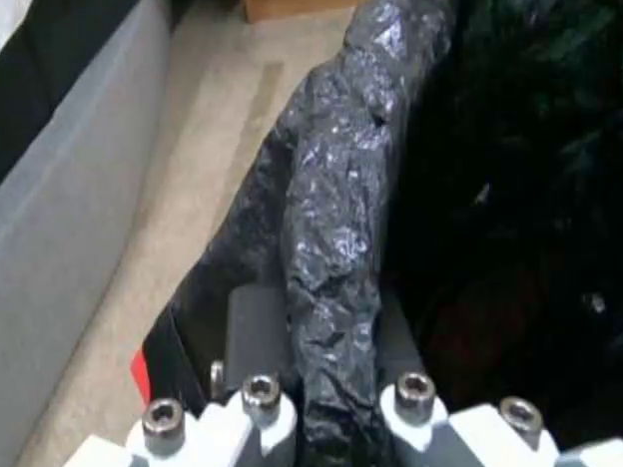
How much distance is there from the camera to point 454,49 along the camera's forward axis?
0.516 ft

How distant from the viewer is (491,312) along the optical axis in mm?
216

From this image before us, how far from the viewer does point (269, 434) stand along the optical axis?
0.297ft

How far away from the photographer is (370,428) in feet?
0.302

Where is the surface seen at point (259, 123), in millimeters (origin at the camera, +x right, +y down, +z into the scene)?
(-98, -150, 898)

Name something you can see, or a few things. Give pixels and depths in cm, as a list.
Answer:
- black-lined trash bin [341,189]: 11.2 cm

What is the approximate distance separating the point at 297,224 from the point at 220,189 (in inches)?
27.10

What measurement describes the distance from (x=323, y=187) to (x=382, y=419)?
0.041 metres

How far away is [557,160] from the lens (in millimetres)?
195

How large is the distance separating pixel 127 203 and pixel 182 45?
57.4 centimetres

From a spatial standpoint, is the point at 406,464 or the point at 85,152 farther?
the point at 85,152

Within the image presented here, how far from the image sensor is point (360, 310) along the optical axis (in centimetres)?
10.2

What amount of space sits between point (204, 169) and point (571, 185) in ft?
2.263

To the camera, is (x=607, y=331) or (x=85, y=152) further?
(x=85, y=152)

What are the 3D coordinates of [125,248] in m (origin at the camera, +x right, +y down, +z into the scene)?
(-0.279, 0.017, 0.705)

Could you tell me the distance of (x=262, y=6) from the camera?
1.207 meters

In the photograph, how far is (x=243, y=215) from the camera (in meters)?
0.145

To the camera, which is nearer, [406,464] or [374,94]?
[406,464]
